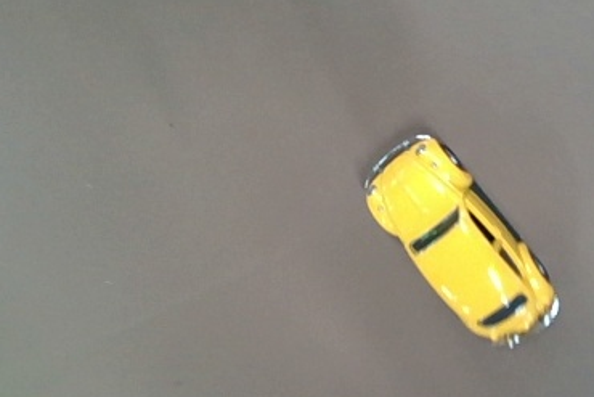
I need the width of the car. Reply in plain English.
Close to 4.9 cm.

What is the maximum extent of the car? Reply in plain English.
Roughly 11.2 cm at its longest.

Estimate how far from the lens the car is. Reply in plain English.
It's about 28.3 cm away.

